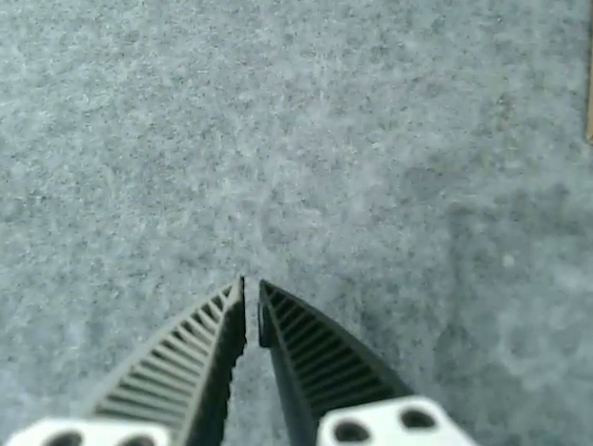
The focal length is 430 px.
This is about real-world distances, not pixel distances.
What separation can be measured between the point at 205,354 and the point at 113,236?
0.109 metres

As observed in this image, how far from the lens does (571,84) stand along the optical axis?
18.0cm

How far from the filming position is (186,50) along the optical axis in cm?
20.4

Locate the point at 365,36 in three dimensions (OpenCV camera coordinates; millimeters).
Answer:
(32, -85, 198)

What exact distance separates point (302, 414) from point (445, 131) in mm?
137

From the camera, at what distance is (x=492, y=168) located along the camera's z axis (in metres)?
0.174

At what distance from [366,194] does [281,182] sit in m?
0.036

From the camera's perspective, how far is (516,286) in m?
0.160

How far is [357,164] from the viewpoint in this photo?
181mm

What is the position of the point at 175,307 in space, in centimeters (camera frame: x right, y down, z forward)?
(-4.8, 3.4, 17.2)

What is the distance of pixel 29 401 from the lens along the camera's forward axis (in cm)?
16.7

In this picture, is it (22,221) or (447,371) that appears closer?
(447,371)

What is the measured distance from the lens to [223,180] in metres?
0.185

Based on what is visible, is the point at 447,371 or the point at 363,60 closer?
the point at 447,371

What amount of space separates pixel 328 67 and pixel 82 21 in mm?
129

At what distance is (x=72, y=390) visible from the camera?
0.167 m

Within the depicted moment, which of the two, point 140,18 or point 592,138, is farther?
point 140,18

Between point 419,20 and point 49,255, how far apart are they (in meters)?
0.194

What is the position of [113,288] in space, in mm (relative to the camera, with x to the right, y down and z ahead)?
(-75, 27, 177)

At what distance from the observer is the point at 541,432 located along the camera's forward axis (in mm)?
146

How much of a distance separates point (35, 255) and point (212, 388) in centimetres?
13.5
